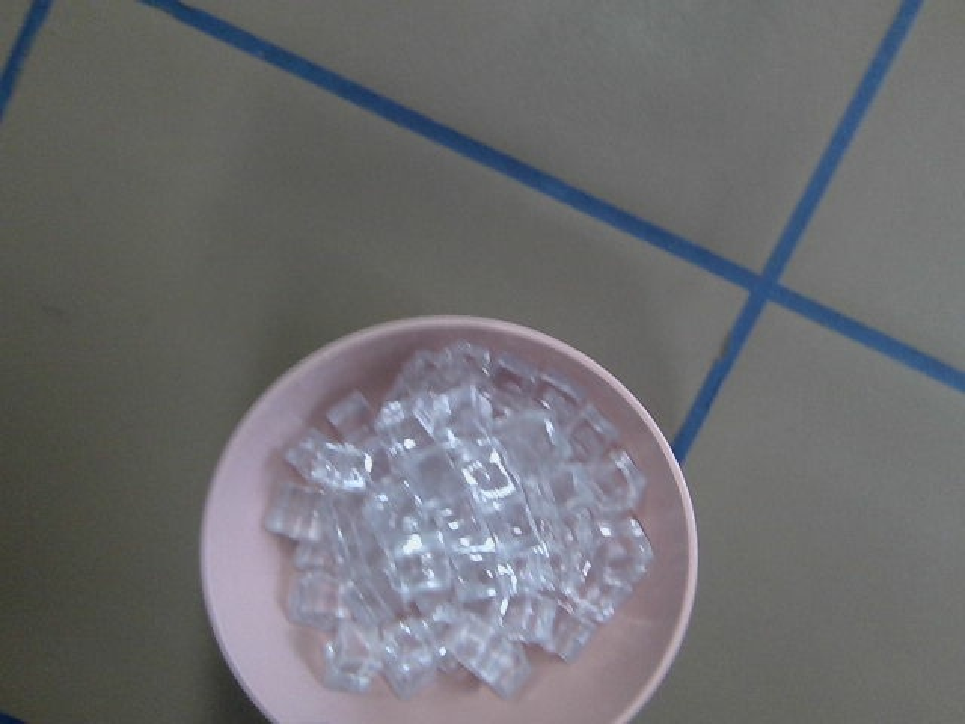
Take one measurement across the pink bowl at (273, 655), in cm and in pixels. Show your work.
Physical span ~ 19.8 cm
Edges: (204, 520), (694, 520)
Apparent span = 694 - 204 = 490 px
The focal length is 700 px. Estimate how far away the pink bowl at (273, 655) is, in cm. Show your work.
Distance = focal length * physical span / apparent span = 700 * 19.8 / 490 = 28.3 cm
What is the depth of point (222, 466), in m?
0.28
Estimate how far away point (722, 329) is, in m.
0.37
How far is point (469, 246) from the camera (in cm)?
36.8
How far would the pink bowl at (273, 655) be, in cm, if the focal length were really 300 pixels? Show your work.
Distance = focal length * physical span / apparent span = 300 * 19.8 / 490 = 12.1 cm
